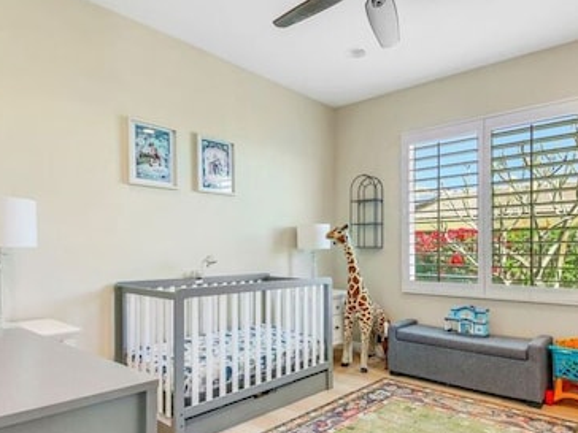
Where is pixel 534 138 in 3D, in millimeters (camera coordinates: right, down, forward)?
(1977, -613, 3425)

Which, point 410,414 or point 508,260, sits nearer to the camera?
point 410,414

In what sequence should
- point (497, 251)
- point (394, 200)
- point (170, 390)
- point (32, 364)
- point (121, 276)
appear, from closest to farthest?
point (32, 364), point (170, 390), point (121, 276), point (497, 251), point (394, 200)

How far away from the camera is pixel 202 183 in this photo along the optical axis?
3517 mm

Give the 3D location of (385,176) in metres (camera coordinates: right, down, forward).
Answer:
(1.00, -0.39, 4.44)

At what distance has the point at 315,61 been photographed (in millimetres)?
3737

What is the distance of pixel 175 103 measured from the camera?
11.2 ft

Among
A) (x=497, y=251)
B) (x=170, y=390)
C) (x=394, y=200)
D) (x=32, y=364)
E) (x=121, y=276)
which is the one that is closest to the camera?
(x=32, y=364)

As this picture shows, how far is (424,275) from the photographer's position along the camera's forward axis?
158 inches

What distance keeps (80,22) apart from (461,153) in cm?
309

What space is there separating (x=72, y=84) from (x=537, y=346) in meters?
3.61

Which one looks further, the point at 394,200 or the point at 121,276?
the point at 394,200

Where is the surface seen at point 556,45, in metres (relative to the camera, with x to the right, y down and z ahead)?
(2.08, -1.31, 3.35)

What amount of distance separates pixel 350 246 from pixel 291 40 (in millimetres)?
1838

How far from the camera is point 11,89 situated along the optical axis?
2.61m

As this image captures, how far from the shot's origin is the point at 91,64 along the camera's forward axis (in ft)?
9.72

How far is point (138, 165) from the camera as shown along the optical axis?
3140 millimetres

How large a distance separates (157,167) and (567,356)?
3265 millimetres

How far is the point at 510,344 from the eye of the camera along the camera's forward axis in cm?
308

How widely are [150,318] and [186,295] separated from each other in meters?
0.38

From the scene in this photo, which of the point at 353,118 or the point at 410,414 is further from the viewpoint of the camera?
the point at 353,118

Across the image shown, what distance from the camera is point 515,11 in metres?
2.89

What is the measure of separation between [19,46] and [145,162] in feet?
3.13
